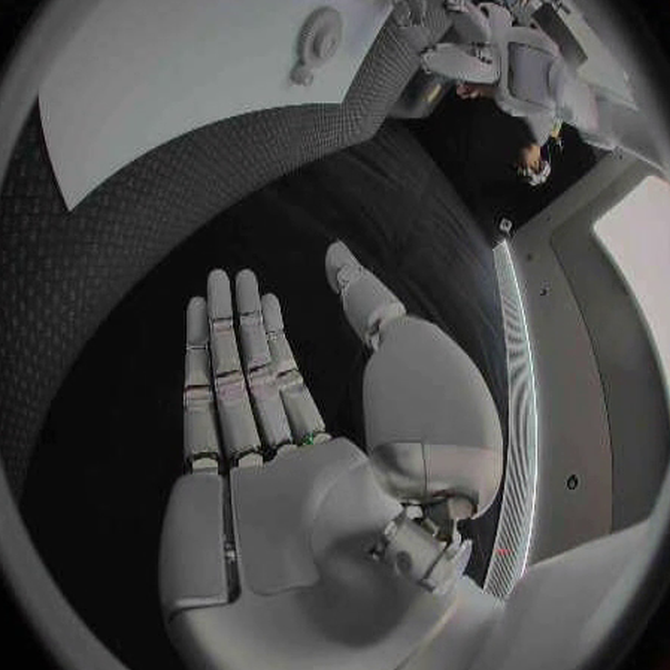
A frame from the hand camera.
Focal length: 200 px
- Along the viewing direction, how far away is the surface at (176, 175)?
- 127 mm
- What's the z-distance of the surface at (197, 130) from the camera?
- 114 mm
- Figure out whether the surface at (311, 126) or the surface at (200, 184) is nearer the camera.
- The surface at (200, 184)
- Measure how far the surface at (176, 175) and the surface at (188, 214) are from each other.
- 53 mm
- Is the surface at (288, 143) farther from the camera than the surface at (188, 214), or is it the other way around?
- The surface at (288, 143)
